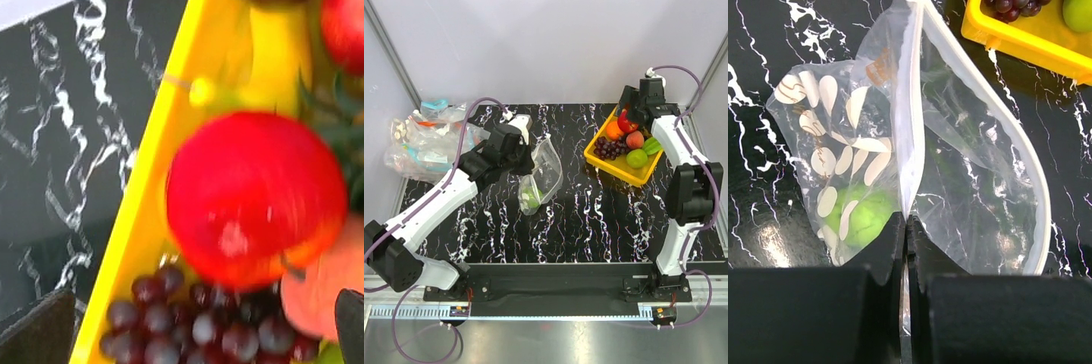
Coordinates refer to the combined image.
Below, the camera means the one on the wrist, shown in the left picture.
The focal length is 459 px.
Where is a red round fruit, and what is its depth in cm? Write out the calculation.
Position in the image: (257, 196)
Opposite edges: (173, 235), (333, 155)
Span in the image = sqrt((333 - 173)**2 + (235 - 155)**2) = 179 px
Real span ~ 7.5 cm
Distance from the camera = focal length * real span / span in the image = 459 * 7.5 / 179 = 19.2 cm
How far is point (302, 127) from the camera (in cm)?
19.2
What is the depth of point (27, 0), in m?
0.36
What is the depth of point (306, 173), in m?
0.18
